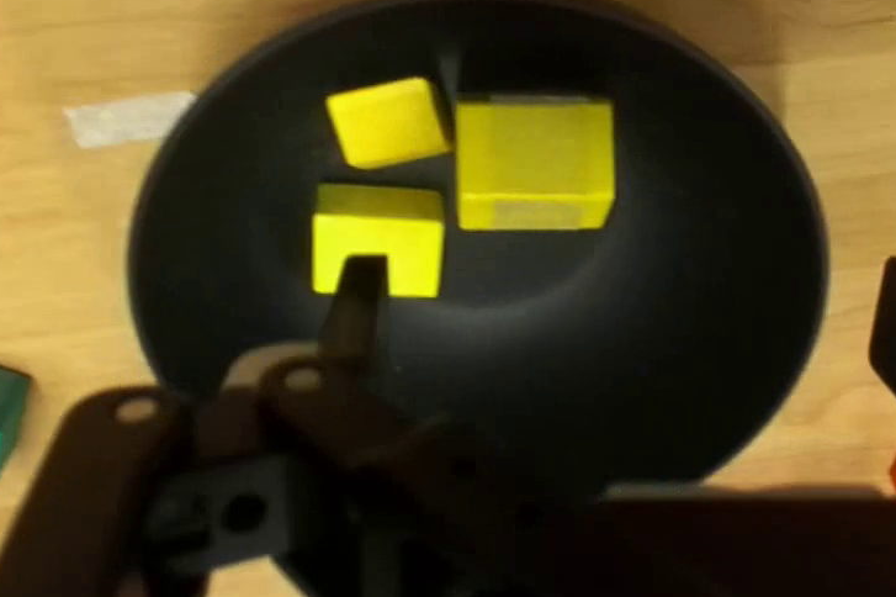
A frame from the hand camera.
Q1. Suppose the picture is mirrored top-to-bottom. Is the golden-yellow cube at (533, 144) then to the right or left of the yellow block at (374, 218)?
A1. right

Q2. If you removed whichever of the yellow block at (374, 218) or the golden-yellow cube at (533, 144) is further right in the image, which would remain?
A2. the yellow block

